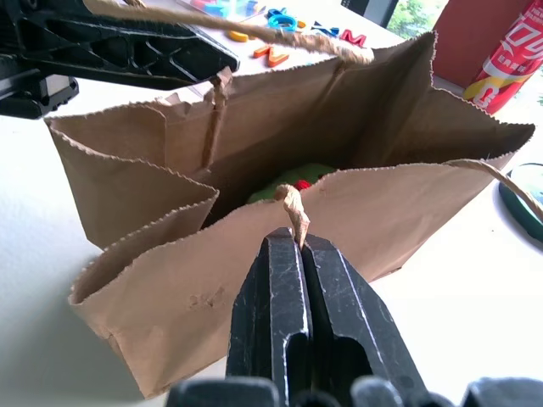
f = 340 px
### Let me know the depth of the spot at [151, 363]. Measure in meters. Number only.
0.140

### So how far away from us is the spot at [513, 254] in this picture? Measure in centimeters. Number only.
29.1

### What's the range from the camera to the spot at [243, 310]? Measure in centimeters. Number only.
6.5

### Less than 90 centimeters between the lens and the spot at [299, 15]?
yes

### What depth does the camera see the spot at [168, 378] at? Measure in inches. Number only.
6.5

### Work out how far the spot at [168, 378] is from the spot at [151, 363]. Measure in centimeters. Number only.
3.2

